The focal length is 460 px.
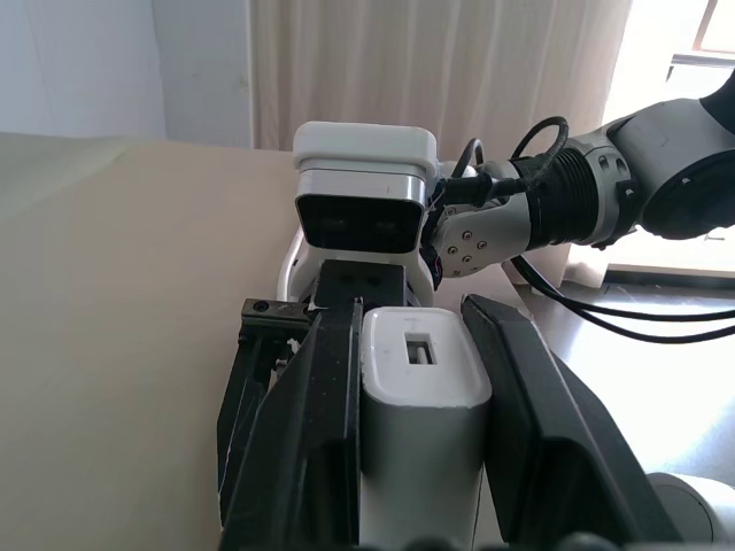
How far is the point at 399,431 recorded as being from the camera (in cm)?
7.1

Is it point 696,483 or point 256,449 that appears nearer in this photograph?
point 256,449

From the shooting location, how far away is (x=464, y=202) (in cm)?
16.6

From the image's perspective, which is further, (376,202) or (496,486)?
(376,202)

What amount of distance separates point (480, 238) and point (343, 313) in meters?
0.182

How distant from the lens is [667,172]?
0.785ft

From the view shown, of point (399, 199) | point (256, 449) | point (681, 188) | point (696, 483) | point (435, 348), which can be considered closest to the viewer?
point (256, 449)

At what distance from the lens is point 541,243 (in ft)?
0.876

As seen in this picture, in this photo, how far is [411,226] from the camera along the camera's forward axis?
150 millimetres

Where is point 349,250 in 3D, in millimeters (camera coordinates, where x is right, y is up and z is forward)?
(-7, 10, 167)

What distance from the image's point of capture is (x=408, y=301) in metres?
0.178

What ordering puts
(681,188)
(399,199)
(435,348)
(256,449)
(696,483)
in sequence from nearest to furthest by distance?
1. (256,449)
2. (435,348)
3. (399,199)
4. (681,188)
5. (696,483)

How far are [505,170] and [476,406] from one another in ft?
0.670

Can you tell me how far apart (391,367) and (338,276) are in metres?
0.092

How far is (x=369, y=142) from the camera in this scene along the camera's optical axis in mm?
137

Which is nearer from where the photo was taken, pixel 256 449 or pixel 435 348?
pixel 256 449

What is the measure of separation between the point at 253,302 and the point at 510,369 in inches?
4.73

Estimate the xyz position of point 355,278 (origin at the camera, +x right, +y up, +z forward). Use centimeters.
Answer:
(-0.5, 0.0, 16.5)

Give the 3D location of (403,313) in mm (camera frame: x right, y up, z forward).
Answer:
(7, -7, 91)

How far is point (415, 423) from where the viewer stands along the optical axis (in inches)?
2.76

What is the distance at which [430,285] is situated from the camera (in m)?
0.192

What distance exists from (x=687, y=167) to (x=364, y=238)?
0.189m
